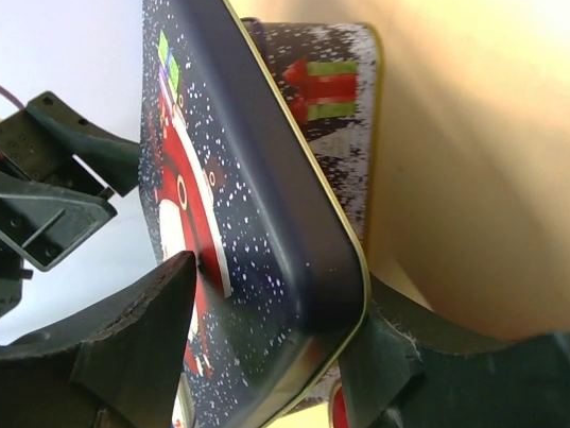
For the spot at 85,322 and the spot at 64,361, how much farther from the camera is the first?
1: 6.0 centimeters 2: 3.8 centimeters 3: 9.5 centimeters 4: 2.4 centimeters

4

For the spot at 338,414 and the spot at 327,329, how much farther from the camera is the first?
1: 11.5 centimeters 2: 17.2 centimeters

1

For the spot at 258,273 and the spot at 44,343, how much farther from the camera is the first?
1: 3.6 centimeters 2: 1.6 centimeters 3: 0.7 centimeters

1

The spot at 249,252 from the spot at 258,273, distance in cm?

0.6 centimeters

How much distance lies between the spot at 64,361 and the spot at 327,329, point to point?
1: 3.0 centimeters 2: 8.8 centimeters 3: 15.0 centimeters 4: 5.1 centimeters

4

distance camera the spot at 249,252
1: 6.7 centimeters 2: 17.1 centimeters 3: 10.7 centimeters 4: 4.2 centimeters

3

